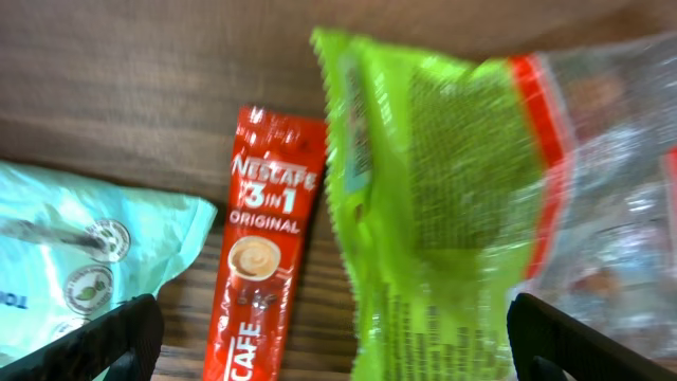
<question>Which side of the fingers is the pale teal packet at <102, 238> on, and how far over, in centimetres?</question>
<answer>left: 7.4</answer>
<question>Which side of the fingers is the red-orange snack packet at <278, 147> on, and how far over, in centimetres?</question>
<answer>left: 2.1</answer>
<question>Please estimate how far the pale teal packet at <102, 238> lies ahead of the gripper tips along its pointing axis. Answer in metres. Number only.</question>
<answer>0.019</answer>
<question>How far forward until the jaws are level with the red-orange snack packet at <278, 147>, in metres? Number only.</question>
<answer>0.047</answer>
